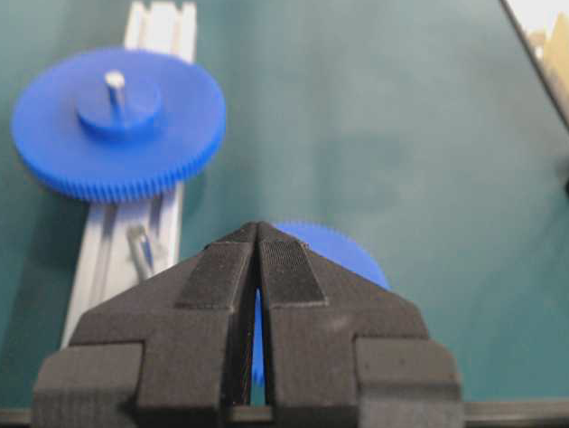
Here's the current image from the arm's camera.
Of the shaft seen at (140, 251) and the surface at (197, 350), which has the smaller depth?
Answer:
the surface at (197, 350)
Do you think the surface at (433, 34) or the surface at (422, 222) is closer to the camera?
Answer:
the surface at (422, 222)
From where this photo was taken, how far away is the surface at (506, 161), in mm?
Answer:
494 mm
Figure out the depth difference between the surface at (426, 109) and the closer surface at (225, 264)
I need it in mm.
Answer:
403 mm
